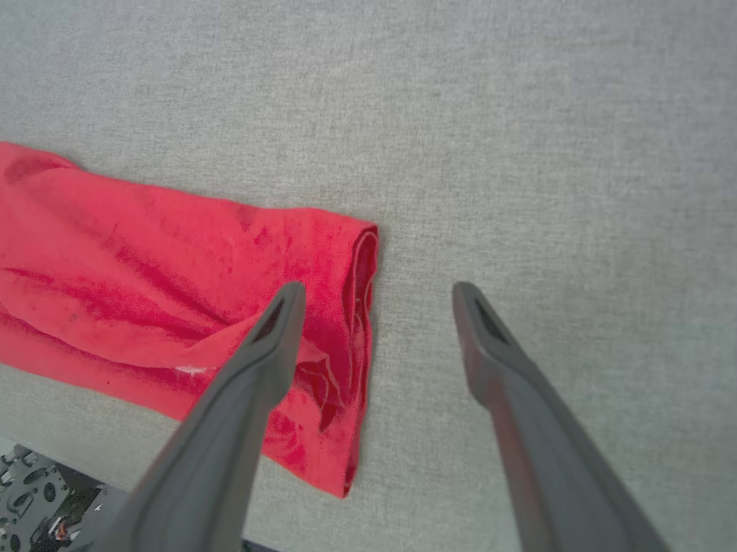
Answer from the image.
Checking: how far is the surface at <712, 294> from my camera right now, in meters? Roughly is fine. Approximately 0.14 meters.
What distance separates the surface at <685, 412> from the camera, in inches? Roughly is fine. I'd estimate 5 inches.
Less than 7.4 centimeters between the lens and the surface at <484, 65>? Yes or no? no
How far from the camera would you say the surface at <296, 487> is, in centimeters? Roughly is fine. That's 18 centimeters.
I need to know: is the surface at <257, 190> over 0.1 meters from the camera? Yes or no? yes
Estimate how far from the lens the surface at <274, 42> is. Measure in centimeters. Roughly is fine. Depth: 20 centimeters.
